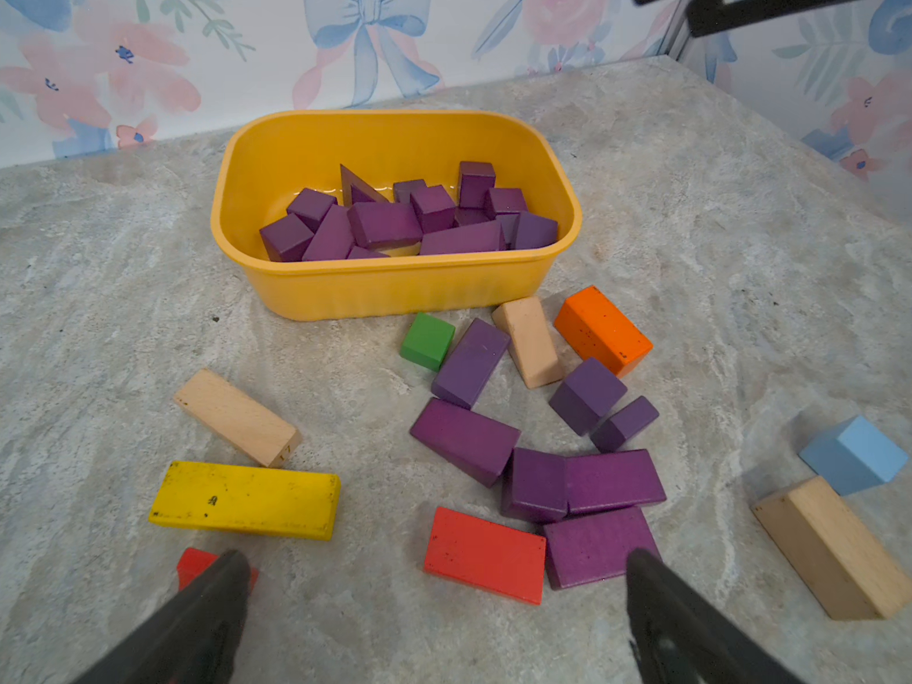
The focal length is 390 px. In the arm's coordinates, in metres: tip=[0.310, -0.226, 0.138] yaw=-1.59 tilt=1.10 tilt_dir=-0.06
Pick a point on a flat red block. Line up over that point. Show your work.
Flat red block: at (482, 555)
Where the gripper would land: (421, 605)
Offset right in the image ≈ 0.031 m
Offset up in the image ≈ 0.020 m
Image right, in the arm's axes = (cos(yaw), sin(yaw)) = (cos(-1.59), sin(-1.59)) = (-0.019, -1.000)
Image up, in the arm's axes = (-sin(yaw), cos(yaw)) = (1.000, -0.019)
Move = offset right × image right + offset up × image up = 0.031 × (-0.019, -1.000) + 0.020 × (1.000, -0.019) = (0.019, -0.031) m
Goal = tip + move = (0.310, -0.226) + (0.019, -0.031) = (0.329, -0.257) m
Length of the move = √(0.019² + (-0.031)²) = 0.036 m
Already lined up (within 0.02 m)? 0.036 ≥ 0.02, so no
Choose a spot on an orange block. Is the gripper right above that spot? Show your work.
Orange block: at (601, 332)
Where the gripper would land: (421, 605)
Offset right in the image ≈ 0.118 m
Offset up in the image ≈ 0.144 m
Image right, in the arm's axes = (cos(yaw), sin(yaw)) = (cos(-1.59), sin(-1.59)) = (-0.019, -1.000)
Image up, in the arm's axes = (-sin(yaw), cos(yaw)) = (1.000, -0.019)
Move = offset right × image right + offset up × image up = 0.118 × (-0.019, -1.000) + 0.144 × (1.000, -0.019) = (0.142, -0.121) m
Goal = tip + move = (0.310, -0.226) + (0.142, -0.121) = (0.452, -0.347) m
Length of the move = √(0.142² + (-0.121)²) = 0.187 m
Lined up (within 0.02 m)? 0.187 ≥ 0.02, so no
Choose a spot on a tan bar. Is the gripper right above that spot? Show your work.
Tan bar: at (529, 340)
Where the gripper would land: (421, 605)
Offset right in the image ≈ 0.073 m
Offset up in the image ≈ 0.146 m
Image right, in the arm's axes = (cos(yaw), sin(yaw)) = (cos(-1.59), sin(-1.59)) = (-0.019, -1.000)
Image up, in the arm's axes = (-sin(yaw), cos(yaw)) = (1.000, -0.019)
Move = offset right × image right + offset up × image up = 0.073 × (-0.019, -1.000) + 0.146 × (1.000, -0.019) = (0.145, -0.076) m
Goal = tip + move = (0.310, -0.226) + (0.145, -0.076) = (0.455, -0.302) m
Length of the move = √(0.145² + (-0.076)²) = 0.164 m
Lined up (within 0.02 m)? 0.164 ≥ 0.02, so no
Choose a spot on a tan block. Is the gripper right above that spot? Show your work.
Tan block: at (833, 549)
Where the gripper would land: (421, 605)
Offset right in the image ≈ 0.213 m
Offset up in the image ≈ 0.021 m
Image right, in the arm's axes = (cos(yaw), sin(yaw)) = (cos(-1.59), sin(-1.59)) = (-0.019, -1.000)
Image up, in the arm's axes = (-sin(yaw), cos(yaw)) = (1.000, -0.019)
Move = offset right × image right + offset up × image up = 0.213 × (-0.019, -1.000) + 0.021 × (1.000, -0.019) = (0.017, -0.213) m
Goal = tip + move = (0.310, -0.226) + (0.017, -0.213) = (0.327, -0.439) m
Length of the move = √(0.017² + (-0.213)²) = 0.214 m
Lined up (within 0.02 m)? 0.214 ≥ 0.02, so no
